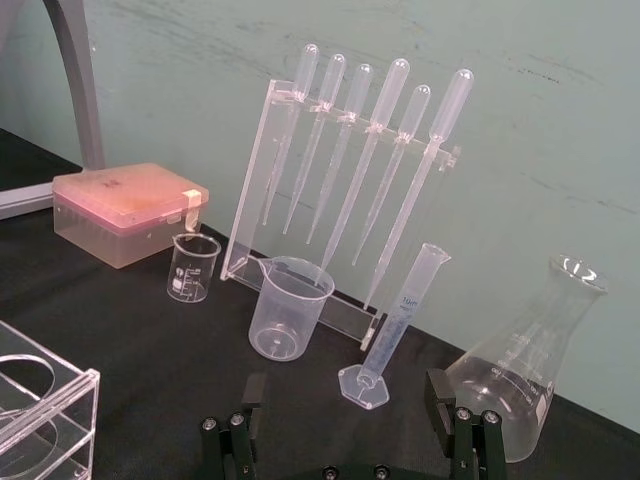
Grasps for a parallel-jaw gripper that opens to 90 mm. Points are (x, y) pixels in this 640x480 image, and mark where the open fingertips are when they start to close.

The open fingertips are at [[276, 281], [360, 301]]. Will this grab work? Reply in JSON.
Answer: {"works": false, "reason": "finger_hits_object"}

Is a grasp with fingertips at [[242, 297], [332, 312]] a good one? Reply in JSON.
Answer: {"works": true}

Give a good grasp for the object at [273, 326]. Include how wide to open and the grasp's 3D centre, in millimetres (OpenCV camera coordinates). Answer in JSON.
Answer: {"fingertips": [[236, 289], [334, 323]], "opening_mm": 83, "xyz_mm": [-31, 48, 314]}

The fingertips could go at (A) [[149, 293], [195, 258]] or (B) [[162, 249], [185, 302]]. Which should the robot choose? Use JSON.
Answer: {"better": "B", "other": "blocked"}

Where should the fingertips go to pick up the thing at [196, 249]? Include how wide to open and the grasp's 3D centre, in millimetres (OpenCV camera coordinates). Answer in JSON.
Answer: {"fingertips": [[167, 251], [211, 299]], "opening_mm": 75, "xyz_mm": [-117, 24, 339]}

